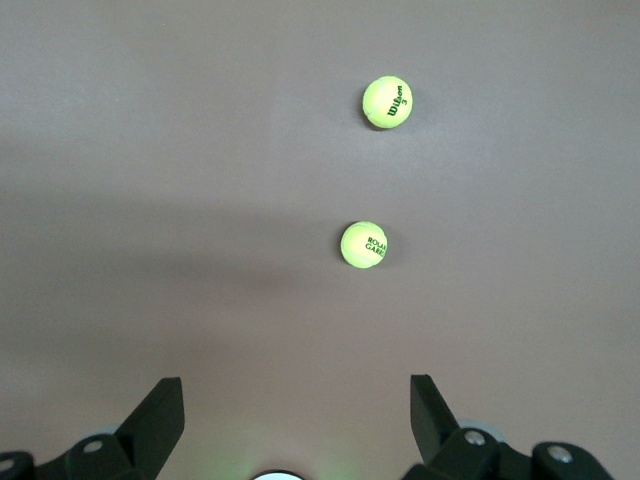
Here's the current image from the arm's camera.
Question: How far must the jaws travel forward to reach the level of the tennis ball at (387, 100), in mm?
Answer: 373 millimeters

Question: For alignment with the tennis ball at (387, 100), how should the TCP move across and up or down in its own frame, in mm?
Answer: 101 millimeters to the right; 205 millimeters up

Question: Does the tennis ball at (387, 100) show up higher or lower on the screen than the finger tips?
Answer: higher

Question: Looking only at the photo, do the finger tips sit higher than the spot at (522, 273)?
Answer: no

